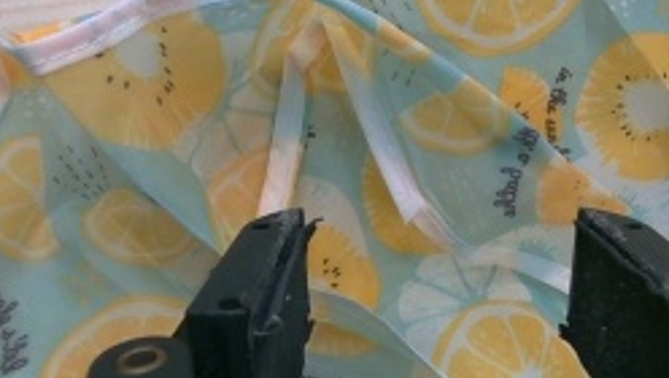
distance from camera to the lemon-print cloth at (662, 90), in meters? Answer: 0.151 m.
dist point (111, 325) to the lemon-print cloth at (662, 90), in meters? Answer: 0.159 m.
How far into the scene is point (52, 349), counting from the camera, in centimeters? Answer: 15.6 cm.
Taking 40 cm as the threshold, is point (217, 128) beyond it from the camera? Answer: Nope.
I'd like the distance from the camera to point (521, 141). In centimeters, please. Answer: 12.7 cm.
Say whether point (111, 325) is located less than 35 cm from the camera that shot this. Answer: Yep.
